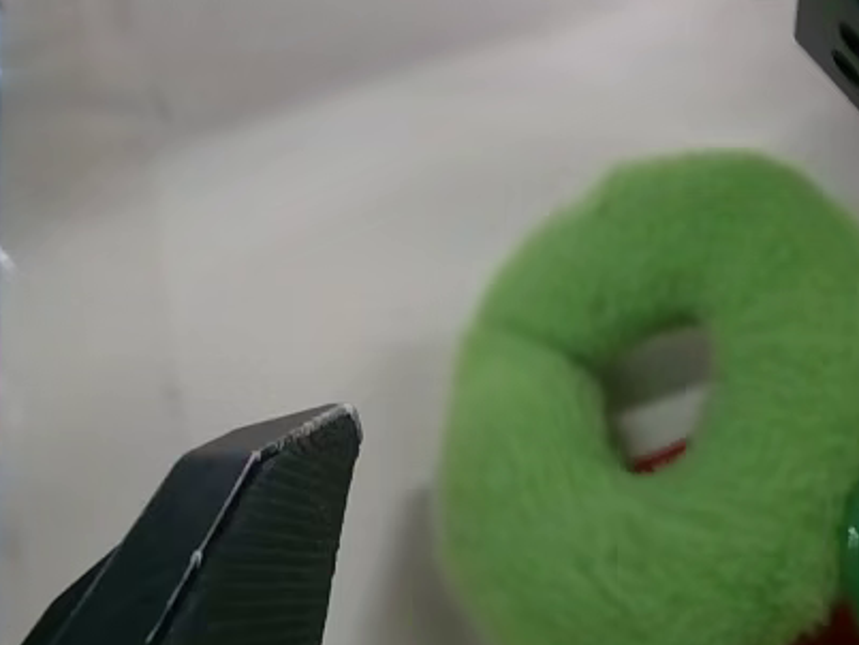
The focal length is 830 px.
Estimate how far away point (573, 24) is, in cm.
16.6
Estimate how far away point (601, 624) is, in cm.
9.8
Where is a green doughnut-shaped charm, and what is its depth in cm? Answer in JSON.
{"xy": [631, 594], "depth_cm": 9.7}
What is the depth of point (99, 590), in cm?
6.2
